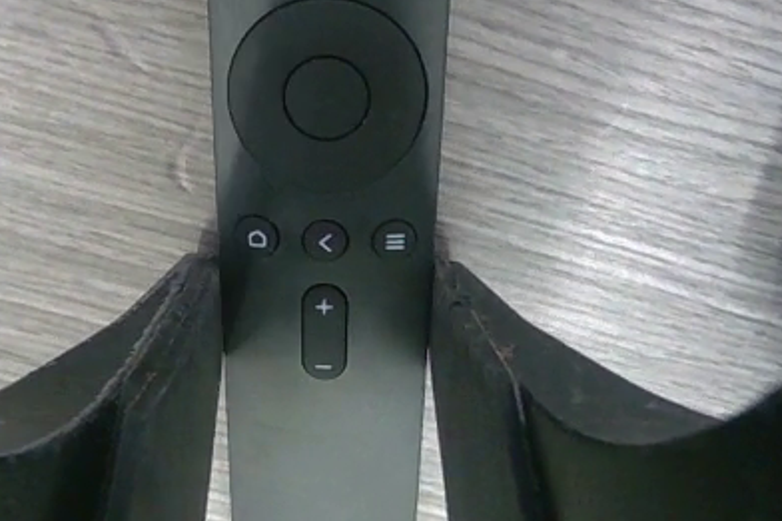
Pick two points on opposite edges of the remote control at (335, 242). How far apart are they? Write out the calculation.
Actual span ~ 3.6 cm
Edges: (220, 241), (431, 244)
Span in the image = sqrt((431 - 220)**2 + (244 - 241)**2) = 211 px
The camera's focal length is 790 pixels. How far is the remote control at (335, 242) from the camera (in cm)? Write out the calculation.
Distance from the camera = focal length * actual span / span in the image = 790 * 3.6 / 211 = 13.5 cm
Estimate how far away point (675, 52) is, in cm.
13.5
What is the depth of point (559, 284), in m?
0.152
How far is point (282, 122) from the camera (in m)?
0.125
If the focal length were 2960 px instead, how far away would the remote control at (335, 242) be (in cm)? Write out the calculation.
Distance from the camera = focal length * actual span / span in the image = 2960 * 3.6 / 211 = 50.5 cm
